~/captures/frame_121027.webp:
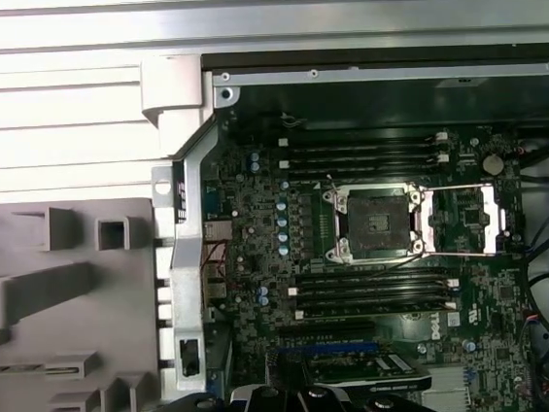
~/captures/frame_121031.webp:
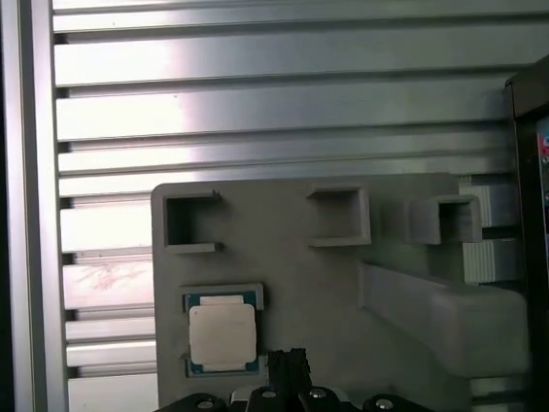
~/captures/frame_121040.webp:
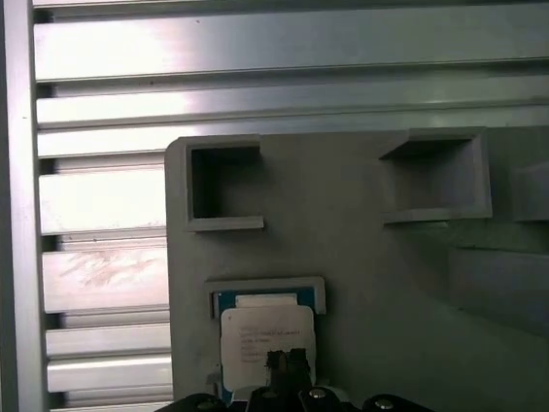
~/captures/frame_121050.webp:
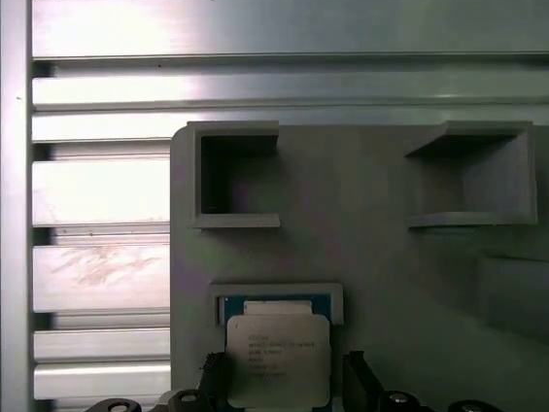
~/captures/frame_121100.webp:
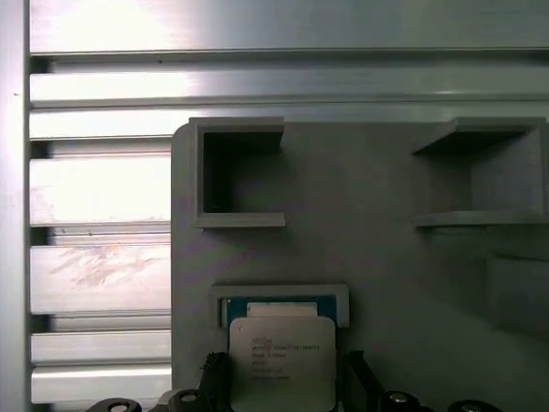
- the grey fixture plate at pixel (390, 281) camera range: 17.2cm.
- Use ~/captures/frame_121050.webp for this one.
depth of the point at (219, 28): 18.6cm.
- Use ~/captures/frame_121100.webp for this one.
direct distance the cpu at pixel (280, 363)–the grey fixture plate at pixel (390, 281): 6.1cm.
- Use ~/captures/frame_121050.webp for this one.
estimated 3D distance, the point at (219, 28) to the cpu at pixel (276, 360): 15.5cm.
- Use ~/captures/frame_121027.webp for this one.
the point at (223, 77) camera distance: 21.6cm.
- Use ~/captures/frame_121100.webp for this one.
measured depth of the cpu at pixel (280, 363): 15.2cm.
